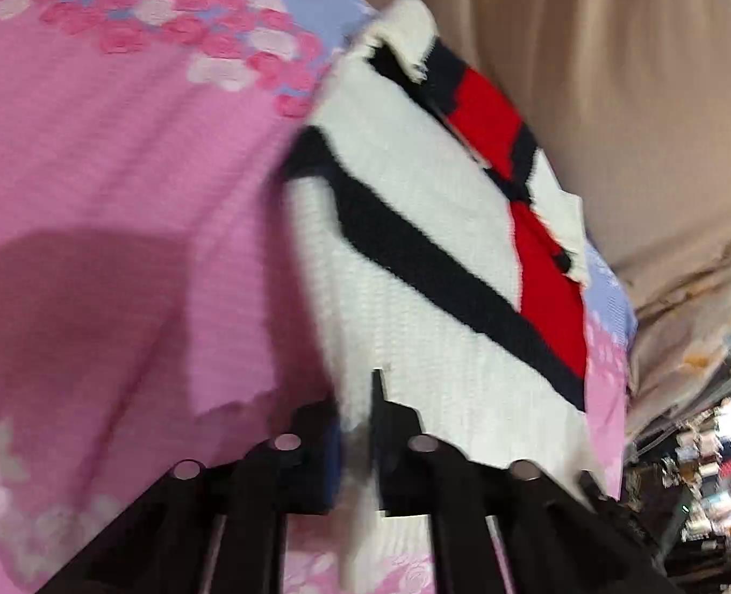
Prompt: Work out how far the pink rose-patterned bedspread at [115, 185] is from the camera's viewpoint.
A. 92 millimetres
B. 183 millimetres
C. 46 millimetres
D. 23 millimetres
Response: A.

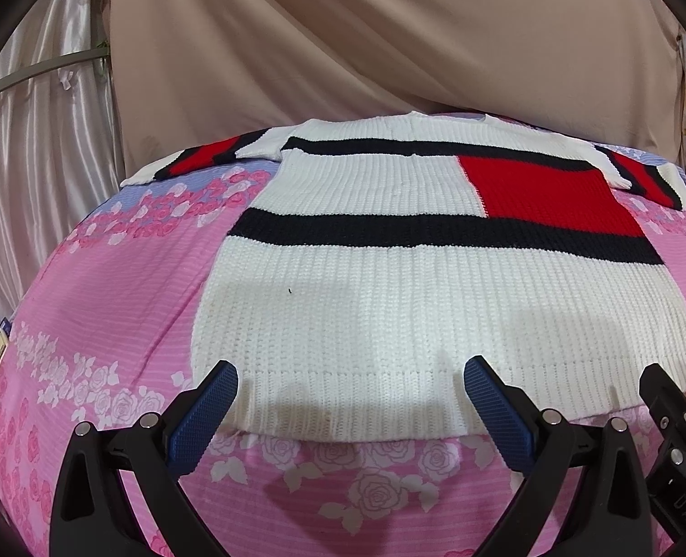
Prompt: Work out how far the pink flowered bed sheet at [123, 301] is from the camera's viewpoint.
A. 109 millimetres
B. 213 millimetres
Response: B.

